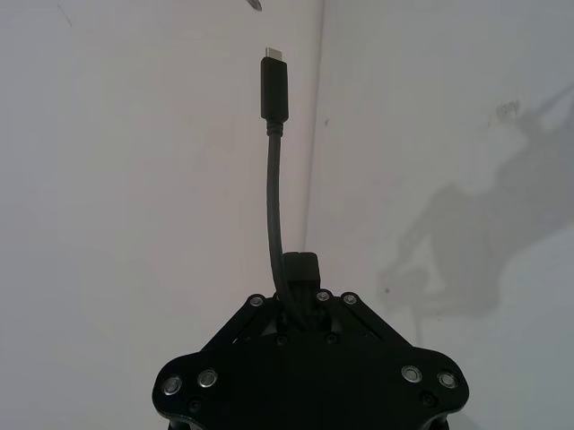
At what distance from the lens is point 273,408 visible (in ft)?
0.286

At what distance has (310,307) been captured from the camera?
14.3 centimetres

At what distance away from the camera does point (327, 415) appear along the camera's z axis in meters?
0.086

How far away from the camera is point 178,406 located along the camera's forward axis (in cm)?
8.9

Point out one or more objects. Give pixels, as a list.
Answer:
- cable (273, 171)
